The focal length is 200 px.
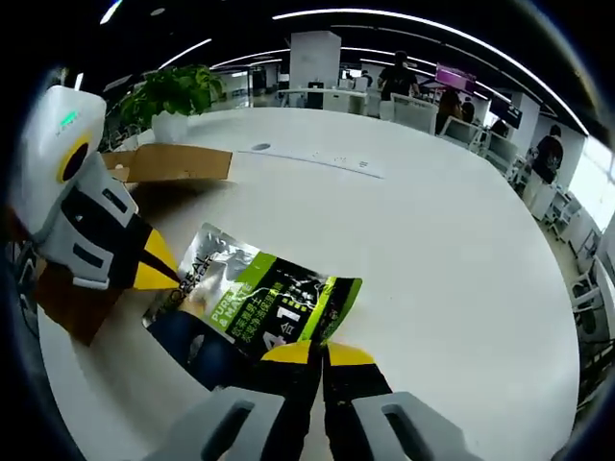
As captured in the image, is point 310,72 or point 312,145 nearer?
point 312,145

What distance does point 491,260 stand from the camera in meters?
0.186

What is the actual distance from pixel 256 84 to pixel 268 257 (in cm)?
608.1

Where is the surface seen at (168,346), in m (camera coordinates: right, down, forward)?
(-0.113, 0.076, 0.112)

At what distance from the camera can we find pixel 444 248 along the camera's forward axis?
0.197 m

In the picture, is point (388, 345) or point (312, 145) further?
point (312, 145)

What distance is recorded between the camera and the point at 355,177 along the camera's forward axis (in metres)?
0.293

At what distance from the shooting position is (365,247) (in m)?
0.193

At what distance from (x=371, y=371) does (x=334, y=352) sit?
2.3 centimetres

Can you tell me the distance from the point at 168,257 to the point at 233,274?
0.061 m

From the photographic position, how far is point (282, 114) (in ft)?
2.213

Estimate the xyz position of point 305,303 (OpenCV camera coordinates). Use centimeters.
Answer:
(-0.8, 4.2, 14.5)

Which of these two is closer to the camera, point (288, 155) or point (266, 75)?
point (288, 155)

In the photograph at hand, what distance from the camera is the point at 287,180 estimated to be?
0.911 ft

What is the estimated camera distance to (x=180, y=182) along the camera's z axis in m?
0.210

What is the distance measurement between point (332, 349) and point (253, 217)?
169 mm

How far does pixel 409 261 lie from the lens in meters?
0.182
